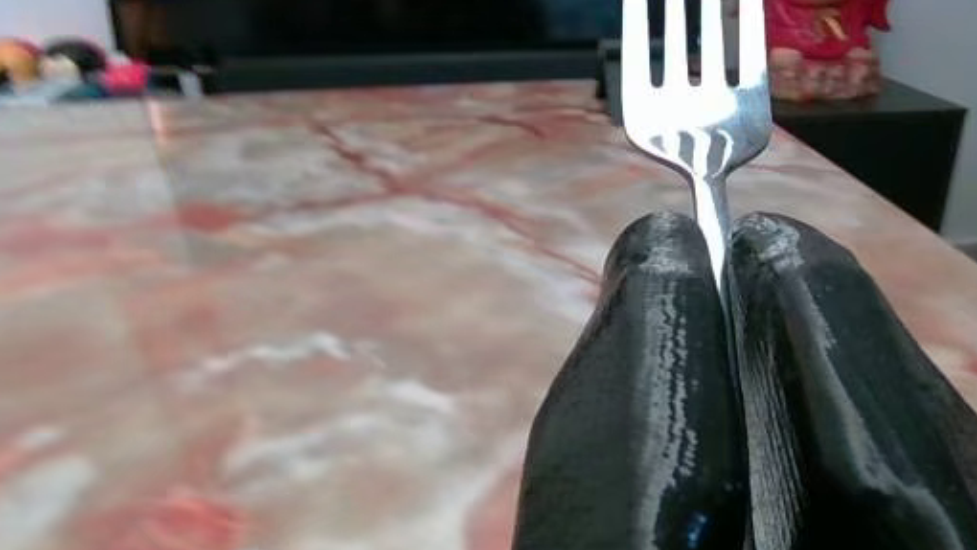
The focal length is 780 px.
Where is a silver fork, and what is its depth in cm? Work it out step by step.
Pixel: (704, 127)
Opposite edges: (621, 105), (766, 94)
Size in pixels = √((766 − 621)² + (105 − 94)²) = 145 px
Real size ≈ 2.4 cm
Distance = focal length × real size ÷ size in pixels = 780 × 2.4 ÷ 145 = 12.9 cm
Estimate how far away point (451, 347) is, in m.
0.325
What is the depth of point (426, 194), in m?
0.501
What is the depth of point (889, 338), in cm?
6.9
